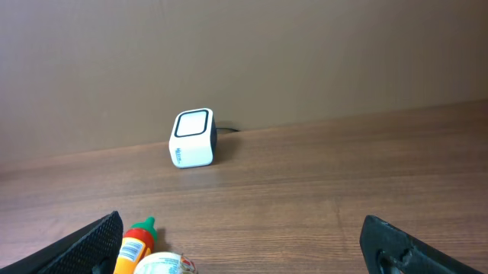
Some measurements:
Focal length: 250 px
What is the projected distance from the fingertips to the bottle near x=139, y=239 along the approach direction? 15 cm
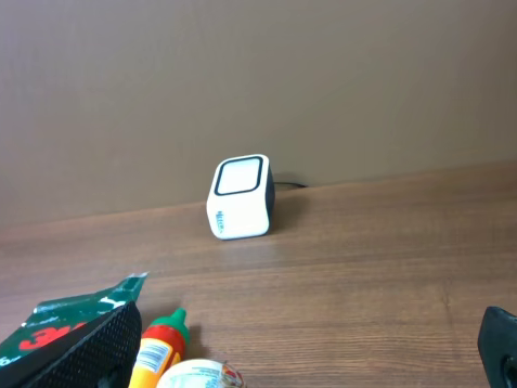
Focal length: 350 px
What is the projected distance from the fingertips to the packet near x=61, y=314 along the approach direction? 21 cm
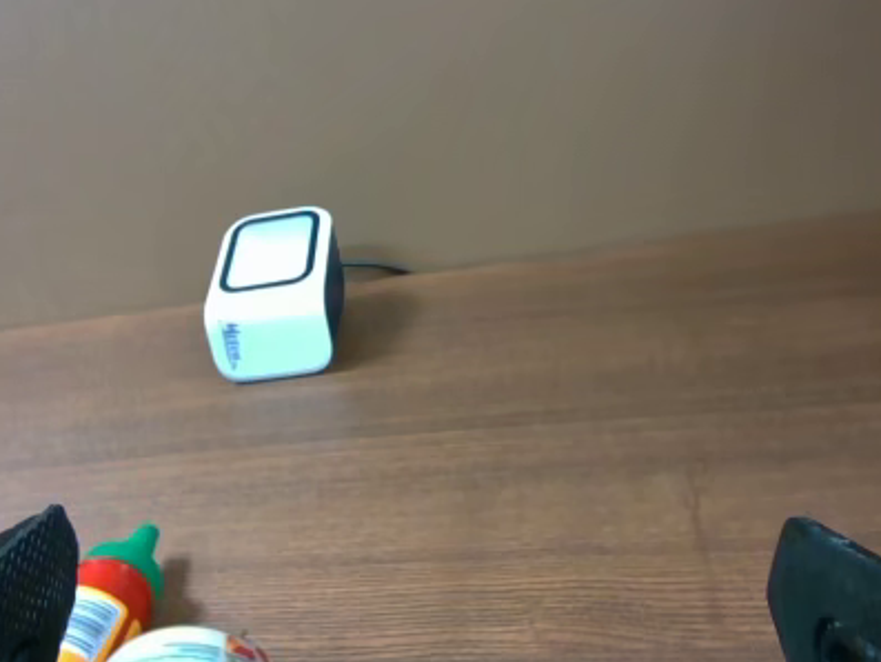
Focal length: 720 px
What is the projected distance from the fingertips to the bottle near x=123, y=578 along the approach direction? 16 cm
